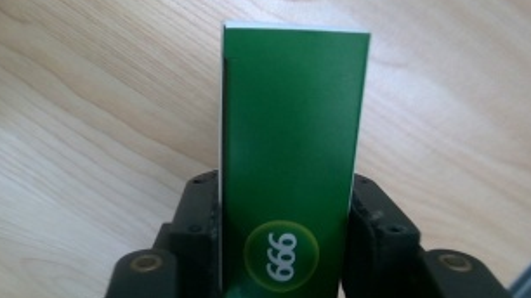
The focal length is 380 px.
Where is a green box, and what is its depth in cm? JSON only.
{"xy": [292, 66], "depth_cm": 7.7}
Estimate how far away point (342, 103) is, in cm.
8.0
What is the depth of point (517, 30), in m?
0.205
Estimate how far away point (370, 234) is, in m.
0.079
